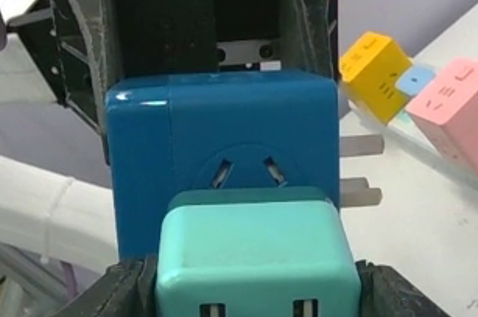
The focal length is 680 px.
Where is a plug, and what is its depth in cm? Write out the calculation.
Pixel: (257, 286)
Opposite edges: (155, 290), (359, 280)
Span in pixels = √((359 − 155)² + (290 − 280)²) = 204 px
True span ≈ 3.9 cm
Distance from the camera = focal length × true span ÷ span in pixels = 680 × 3.9 ÷ 204 = 13.0 cm
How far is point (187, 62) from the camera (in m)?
0.27
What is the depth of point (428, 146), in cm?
58.8
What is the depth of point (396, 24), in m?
0.78
